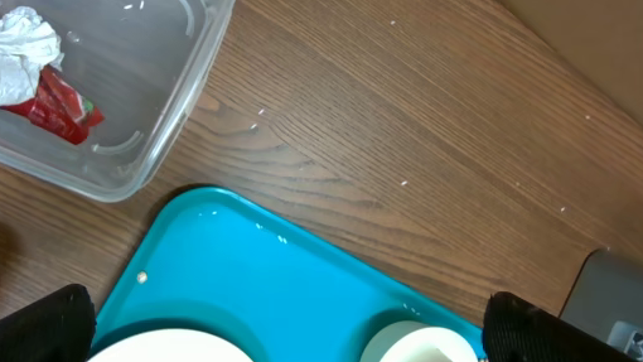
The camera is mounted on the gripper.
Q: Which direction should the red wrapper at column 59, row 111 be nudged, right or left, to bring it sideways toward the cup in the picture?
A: Right
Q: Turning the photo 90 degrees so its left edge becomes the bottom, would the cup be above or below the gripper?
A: Above
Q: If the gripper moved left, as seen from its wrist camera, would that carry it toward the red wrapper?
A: Yes
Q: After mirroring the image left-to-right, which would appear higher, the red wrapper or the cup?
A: The red wrapper
